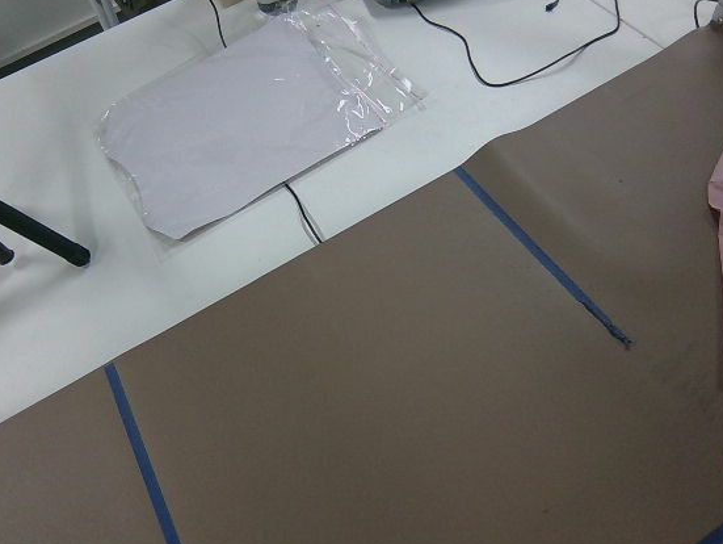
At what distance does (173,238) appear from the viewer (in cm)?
78.6

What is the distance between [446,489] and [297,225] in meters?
0.400

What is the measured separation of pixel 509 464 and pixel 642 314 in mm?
180

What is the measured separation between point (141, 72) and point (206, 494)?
720 millimetres

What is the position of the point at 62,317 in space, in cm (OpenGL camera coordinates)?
(-36.2, -5.5, -74.7)

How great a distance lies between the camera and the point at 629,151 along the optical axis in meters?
0.630

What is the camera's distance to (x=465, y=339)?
54.6 centimetres

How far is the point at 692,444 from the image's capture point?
1.547 ft

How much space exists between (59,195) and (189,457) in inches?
19.94

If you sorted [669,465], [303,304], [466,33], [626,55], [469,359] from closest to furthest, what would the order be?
1. [669,465]
2. [469,359]
3. [303,304]
4. [626,55]
5. [466,33]

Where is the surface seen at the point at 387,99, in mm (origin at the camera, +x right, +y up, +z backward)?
(38, 247, -873)

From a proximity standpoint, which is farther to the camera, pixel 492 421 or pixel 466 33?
pixel 466 33

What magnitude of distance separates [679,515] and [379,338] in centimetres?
27.3

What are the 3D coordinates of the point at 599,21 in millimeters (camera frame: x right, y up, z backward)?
(355, 374, -904)

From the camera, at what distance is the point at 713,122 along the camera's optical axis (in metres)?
0.635

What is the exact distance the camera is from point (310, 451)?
51.3cm

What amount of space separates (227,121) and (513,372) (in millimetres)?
567

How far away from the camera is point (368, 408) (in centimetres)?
52.6

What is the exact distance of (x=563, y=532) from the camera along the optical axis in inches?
17.82

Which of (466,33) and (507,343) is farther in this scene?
(466,33)

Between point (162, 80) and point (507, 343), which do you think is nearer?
point (507, 343)

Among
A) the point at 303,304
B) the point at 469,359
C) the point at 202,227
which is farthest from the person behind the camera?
the point at 202,227

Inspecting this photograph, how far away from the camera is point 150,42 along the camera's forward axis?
1.015 meters
